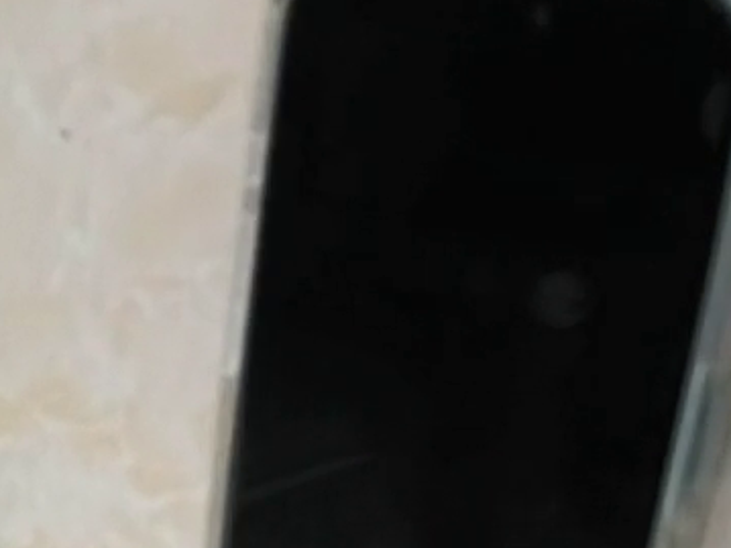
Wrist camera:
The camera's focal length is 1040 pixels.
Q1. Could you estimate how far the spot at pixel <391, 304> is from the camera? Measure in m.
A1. 0.141 m.

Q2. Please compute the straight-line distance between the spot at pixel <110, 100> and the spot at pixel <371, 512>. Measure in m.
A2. 0.094 m.

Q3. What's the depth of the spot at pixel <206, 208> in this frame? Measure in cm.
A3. 17.8 cm.

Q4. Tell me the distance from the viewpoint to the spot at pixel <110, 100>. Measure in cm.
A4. 19.2 cm.

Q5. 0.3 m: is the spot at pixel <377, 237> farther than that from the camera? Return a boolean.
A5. False

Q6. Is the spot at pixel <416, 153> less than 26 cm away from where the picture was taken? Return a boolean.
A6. True

